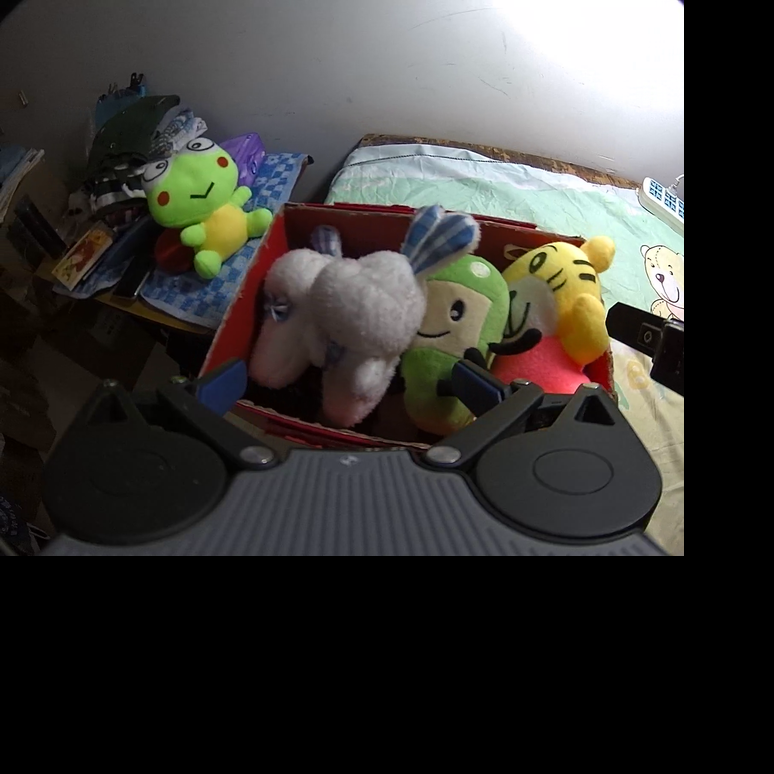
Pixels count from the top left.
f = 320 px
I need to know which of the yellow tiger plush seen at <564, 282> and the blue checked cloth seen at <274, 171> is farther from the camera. blue checked cloth
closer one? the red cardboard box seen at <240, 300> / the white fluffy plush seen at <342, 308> white fluffy plush
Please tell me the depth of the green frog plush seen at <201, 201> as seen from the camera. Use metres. 0.407
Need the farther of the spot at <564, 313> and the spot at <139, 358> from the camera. spot at <139, 358>
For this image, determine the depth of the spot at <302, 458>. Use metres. 0.061
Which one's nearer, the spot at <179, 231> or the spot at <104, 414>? spot at <104, 414>
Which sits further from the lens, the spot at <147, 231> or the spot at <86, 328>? spot at <86, 328>
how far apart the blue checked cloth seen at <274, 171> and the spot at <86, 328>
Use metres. 0.997
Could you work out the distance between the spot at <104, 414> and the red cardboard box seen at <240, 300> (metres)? 0.193
